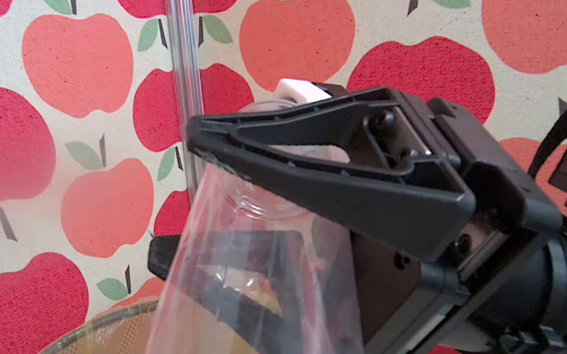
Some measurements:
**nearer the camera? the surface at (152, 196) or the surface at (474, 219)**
the surface at (474, 219)

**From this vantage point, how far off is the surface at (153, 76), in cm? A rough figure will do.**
about 71 centimetres

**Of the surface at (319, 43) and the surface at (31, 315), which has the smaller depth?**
the surface at (31, 315)

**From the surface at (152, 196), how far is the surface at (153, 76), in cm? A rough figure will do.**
about 19 centimetres

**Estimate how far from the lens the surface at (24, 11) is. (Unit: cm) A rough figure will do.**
about 51 centimetres

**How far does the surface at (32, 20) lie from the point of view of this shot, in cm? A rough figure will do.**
about 52 centimetres

